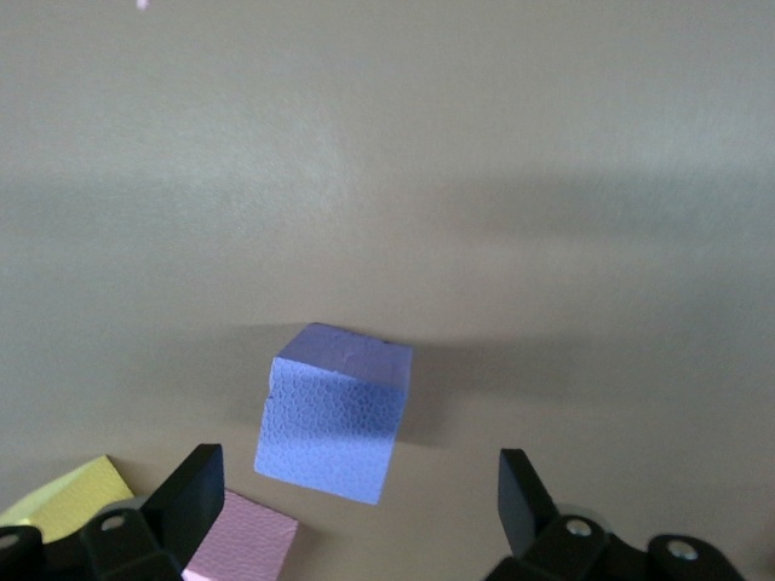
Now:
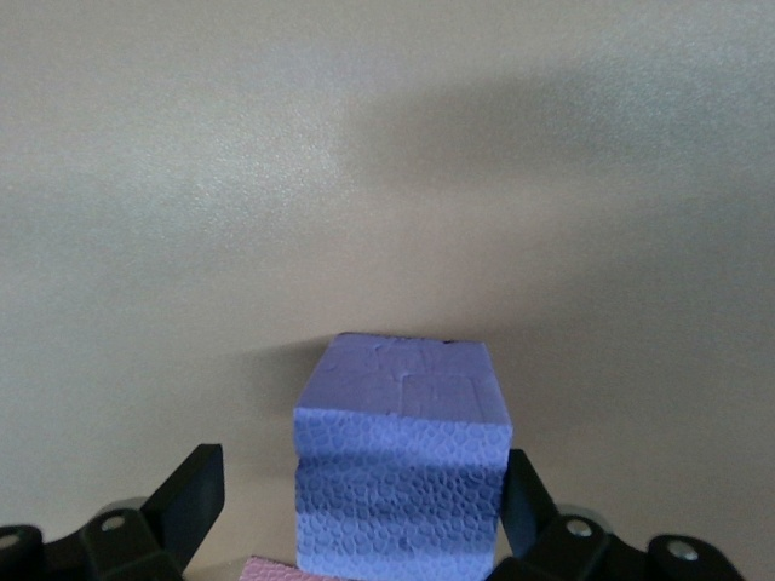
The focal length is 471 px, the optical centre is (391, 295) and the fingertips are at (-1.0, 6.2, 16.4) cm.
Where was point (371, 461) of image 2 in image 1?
[315, 400]
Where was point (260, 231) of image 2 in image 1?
[269, 242]
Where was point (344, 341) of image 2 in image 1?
[314, 328]
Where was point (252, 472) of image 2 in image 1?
[227, 416]
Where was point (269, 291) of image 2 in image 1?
[267, 284]
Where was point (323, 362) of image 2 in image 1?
[297, 337]
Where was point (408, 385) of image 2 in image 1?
[350, 360]
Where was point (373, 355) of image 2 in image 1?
[332, 339]
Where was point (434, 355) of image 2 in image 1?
[373, 347]
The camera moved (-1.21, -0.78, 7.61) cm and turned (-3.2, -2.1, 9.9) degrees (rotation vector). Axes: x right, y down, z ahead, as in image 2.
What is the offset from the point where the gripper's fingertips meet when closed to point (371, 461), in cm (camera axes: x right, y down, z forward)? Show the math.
In image 1: (315, 400)
Lens distortion: small
Corrected for the turn = (315, 400) rotated by (3.2, 2.1, -9.9) degrees = (350, 382)
Parallax in y = 382 - 461 = -79 px
Pixels from centre = 382 - 295 = 87 px
Depth = (focal length * move down - pixels from centre * move ahead) / parallax = (471 * (-0.78) - 87 * 7.61) / (-79) = (-367.38 - 662.07) / (-79) = -1029.45 / (-79) = 13.0 cm
Right of the camera = (x - centre x) * depth / focal length = (371 - 391) * 13.0 / 471 = -0.6 cm
Down from the camera = (y - centre y) * depth / focal length = (461 - 295) * 13.0 / 471 = 4.6 cm
From the fingertips = (right, down, depth) - fingertips = (-0.6, 4.6, 13.0) - (-1.0, 6.2, 16.4) = (0.4, -1.6, -3.4) cm
Between the fingers? no
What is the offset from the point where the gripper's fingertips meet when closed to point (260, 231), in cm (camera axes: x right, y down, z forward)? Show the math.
In image 1: (269, 242)
Lens distortion: small
Corrected for the turn = (269, 242) rotated by (3.2, 2.1, -9.9) degrees = (277, 236)
Parallax in x = 277 - 260 = 17 px
Pixels from centre = 277 - 391 = -114 px
Depth = (focal length * move right - pixels from centre * move ahead) / parallax = (471 * (-1.21) - (-114) * 7.61) / 17 = (-569.91 - (-867.54)) / 17 = 297.63 / 17 = 17.5 cm
Right of the camera = (x - centre x) * depth / focal length = (260 - 391) * 17.5 / 471 = -4.9 cm
Down from the camera = (y - centre y) * depth / focal length = (231 - 295) * 17.5 / 471 = -2.4 cm
From the fingertips = (right, down, depth) - fingertips = (-4.9, -2.4, 17.5) - (-1.0, 6.2, 16.4) = (-3.9, -8.6, 1.1) cm
Between the fingers? no
